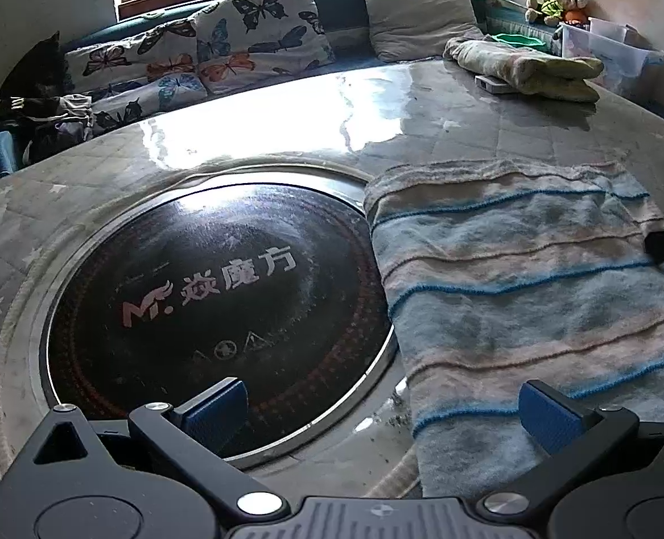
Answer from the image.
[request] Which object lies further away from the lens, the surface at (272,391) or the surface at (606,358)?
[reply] the surface at (272,391)
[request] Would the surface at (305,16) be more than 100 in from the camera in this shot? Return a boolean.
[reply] false
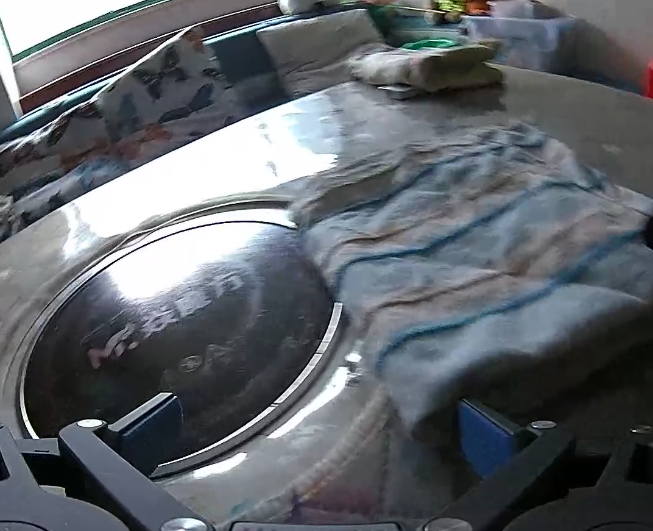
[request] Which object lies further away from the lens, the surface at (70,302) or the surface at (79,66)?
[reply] the surface at (79,66)
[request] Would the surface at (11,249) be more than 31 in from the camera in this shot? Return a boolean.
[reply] false
